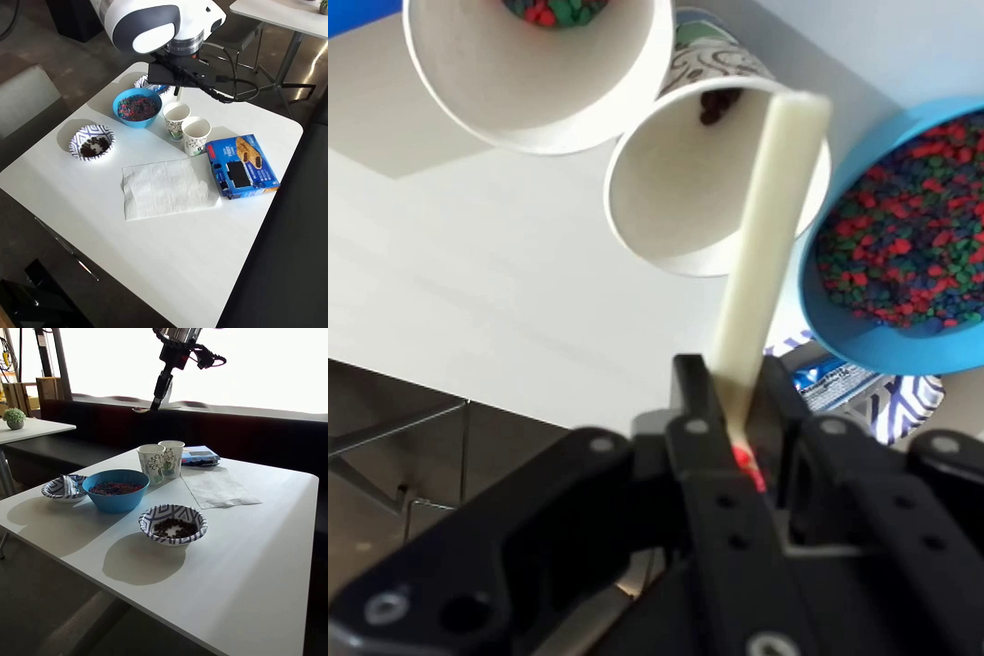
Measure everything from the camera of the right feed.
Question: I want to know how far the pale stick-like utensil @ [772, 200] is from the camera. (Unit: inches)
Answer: 5.4 inches.

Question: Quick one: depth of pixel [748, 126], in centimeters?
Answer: Around 34.0 centimeters.

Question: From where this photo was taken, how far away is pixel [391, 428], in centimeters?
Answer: Its depth is about 148.7 centimeters.

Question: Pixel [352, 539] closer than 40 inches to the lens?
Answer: Nope.

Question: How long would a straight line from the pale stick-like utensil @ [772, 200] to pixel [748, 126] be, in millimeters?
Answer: ~218 millimeters

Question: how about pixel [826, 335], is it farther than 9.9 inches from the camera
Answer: Yep.

